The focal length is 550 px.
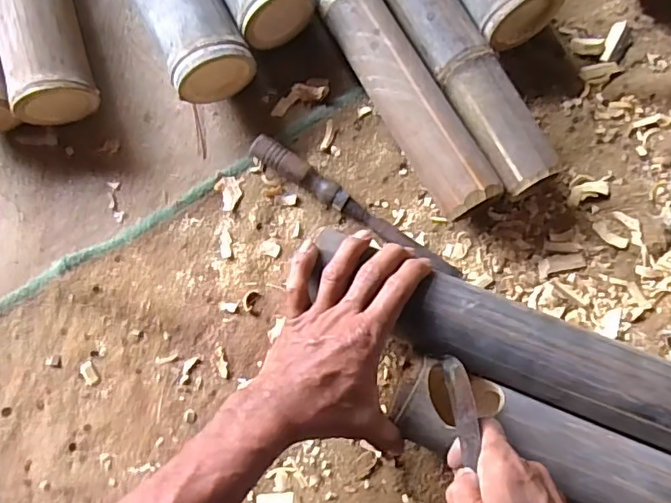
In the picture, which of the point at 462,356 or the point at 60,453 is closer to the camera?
the point at 462,356

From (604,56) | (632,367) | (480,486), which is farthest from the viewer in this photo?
(604,56)

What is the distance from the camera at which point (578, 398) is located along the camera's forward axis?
0.441 m

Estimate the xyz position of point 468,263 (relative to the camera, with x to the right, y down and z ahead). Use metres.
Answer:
(0.130, 0.012, 0.528)

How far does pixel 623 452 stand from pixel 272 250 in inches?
13.97

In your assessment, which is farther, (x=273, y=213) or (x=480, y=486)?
(x=273, y=213)

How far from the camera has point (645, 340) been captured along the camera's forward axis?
488 mm

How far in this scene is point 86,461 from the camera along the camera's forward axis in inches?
21.21

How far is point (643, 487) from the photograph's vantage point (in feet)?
1.352

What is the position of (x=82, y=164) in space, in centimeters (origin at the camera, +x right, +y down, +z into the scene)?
(-26.4, -9.1, 58.5)

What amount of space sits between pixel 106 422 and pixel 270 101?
0.357 m

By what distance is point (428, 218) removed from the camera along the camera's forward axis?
0.539 metres

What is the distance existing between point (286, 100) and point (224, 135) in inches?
2.89

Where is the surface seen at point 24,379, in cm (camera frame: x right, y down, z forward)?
(-30.5, 12.6, 55.7)

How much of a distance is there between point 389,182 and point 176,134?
0.229 meters

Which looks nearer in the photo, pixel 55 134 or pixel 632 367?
pixel 632 367

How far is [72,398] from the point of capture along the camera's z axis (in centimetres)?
54.9

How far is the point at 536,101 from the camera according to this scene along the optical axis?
21.18 inches

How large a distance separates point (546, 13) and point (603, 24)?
0.079 m

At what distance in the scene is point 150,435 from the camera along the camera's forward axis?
0.536 m

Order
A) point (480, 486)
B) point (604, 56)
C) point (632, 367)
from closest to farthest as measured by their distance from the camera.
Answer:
1. point (480, 486)
2. point (632, 367)
3. point (604, 56)

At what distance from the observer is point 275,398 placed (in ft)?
1.293

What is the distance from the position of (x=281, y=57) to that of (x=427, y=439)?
0.402 m
